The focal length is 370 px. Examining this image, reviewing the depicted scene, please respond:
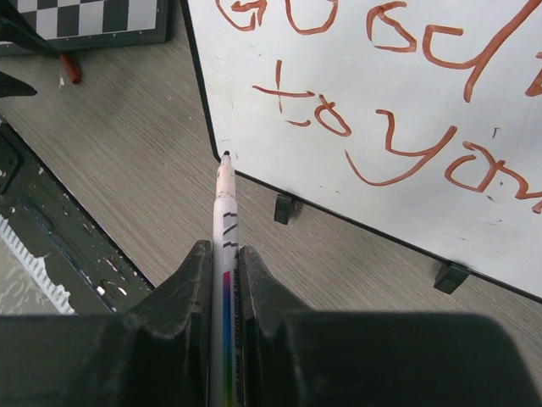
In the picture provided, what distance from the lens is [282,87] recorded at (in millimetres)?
238

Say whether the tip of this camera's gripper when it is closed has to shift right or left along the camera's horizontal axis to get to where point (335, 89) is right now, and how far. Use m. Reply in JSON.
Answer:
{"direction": "right", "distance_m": 0.055}

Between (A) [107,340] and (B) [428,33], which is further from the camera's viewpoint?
(B) [428,33]

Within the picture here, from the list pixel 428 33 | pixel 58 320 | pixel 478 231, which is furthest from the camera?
pixel 478 231

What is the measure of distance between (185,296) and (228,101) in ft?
0.688

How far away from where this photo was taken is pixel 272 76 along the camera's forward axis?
23.4 cm

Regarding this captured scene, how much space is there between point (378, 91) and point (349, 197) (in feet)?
0.323

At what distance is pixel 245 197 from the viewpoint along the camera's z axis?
0.365 metres

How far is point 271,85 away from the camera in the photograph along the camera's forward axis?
0.788 feet

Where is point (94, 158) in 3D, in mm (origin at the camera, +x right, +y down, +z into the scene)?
(-214, -54, 425)

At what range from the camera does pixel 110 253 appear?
1.378 feet

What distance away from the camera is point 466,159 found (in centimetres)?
21.3

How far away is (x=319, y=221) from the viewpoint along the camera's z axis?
342 mm

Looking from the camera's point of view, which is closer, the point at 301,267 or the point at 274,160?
the point at 274,160

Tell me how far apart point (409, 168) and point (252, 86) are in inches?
4.50

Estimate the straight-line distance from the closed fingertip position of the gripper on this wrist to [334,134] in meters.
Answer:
0.131

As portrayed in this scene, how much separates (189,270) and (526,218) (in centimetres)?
20.6

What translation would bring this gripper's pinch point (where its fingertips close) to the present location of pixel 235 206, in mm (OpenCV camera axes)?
(3, -19, 3)

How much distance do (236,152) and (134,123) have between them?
16.0 cm

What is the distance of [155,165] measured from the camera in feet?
1.304

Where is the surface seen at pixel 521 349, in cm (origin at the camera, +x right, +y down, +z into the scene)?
(19.1, 11.2, 29.7)

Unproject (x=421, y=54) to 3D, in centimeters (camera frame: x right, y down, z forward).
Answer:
(7.1, -7.0, 18.1)

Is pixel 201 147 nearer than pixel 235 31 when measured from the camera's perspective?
No

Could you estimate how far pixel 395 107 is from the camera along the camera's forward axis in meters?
0.209

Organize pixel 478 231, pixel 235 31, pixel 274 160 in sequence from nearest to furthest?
pixel 235 31 < pixel 478 231 < pixel 274 160

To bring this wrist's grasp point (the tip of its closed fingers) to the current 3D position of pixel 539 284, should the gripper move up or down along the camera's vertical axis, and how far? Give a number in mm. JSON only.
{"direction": "down", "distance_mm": 34}

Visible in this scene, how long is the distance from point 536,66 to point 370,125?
0.082m
